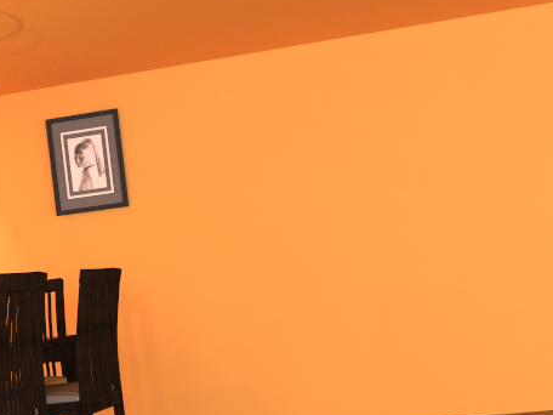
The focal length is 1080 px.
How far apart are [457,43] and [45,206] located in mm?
2052

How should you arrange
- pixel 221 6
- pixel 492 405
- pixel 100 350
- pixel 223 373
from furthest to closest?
pixel 223 373 > pixel 492 405 > pixel 221 6 > pixel 100 350

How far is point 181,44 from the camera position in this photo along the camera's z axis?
15.0 feet

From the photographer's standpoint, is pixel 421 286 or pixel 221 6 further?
pixel 421 286

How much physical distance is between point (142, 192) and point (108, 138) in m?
0.30

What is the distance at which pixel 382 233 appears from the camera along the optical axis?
15.5 ft

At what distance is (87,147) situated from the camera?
5.06 metres

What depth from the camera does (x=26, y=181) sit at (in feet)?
16.9

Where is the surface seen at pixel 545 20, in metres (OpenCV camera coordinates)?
(1.14, -0.79, 4.59)

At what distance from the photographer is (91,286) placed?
355cm

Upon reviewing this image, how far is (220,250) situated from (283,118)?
66cm

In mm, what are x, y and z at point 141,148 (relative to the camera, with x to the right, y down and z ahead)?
(-625, -270, 5009)

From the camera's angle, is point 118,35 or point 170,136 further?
point 170,136

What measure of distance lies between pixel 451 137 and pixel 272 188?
0.83 m

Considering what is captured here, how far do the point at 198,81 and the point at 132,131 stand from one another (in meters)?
0.39

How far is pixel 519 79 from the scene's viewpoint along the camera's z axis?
15.1 ft

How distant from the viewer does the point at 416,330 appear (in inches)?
184

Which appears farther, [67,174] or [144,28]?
[67,174]

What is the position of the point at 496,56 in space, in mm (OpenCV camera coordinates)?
(941, -643, 4632)

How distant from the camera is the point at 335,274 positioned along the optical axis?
4.77 m

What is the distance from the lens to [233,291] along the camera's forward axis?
16.0 ft

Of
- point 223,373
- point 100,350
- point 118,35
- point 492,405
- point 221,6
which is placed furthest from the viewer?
point 223,373

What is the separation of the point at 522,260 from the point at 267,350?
47.1 inches
